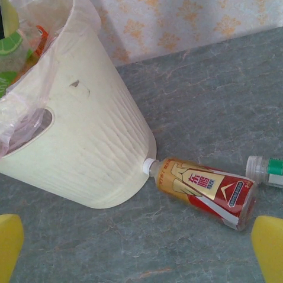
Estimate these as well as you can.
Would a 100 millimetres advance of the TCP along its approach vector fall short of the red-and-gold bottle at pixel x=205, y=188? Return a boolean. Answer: true
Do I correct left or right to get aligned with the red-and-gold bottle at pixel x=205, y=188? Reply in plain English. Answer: The red-and-gold bottle at pixel x=205, y=188 lies to the gripper's right.
